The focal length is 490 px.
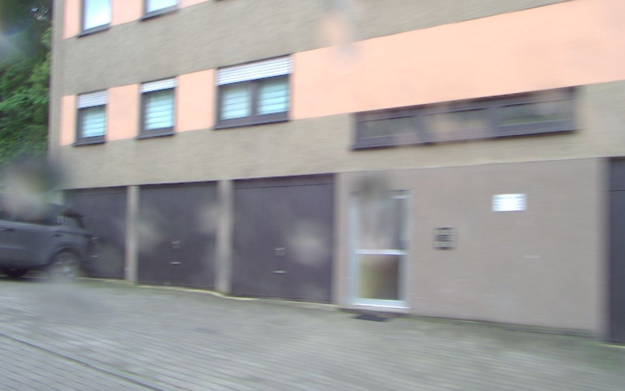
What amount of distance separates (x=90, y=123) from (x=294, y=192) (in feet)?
21.1

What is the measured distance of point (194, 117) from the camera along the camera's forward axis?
1088 cm

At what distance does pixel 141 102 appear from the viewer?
38.8ft

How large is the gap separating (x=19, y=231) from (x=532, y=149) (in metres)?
9.47

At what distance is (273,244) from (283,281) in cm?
76

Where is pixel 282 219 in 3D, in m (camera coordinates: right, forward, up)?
(-0.59, 9.62, -0.46)

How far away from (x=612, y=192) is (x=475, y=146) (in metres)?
2.07

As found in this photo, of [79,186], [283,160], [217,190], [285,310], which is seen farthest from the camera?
[79,186]

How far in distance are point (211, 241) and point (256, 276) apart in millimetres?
1390

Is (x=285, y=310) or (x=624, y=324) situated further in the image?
(x=285, y=310)

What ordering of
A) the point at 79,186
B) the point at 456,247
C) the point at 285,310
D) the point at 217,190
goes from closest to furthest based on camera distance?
the point at 456,247
the point at 285,310
the point at 217,190
the point at 79,186

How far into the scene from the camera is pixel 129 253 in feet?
37.6

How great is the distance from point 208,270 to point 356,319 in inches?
150

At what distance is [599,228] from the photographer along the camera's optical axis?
6.89 m

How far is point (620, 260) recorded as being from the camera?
22.2ft

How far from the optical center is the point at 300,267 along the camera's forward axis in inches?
365

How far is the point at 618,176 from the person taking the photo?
6921 mm

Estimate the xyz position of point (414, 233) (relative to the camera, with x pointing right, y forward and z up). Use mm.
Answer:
(1720, 8198, -622)

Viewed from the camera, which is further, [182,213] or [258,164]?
[182,213]

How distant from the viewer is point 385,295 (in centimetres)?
1028

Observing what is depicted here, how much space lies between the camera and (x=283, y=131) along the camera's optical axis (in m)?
9.75

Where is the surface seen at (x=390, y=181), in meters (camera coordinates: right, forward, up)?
(1.35, 8.53, 0.23)
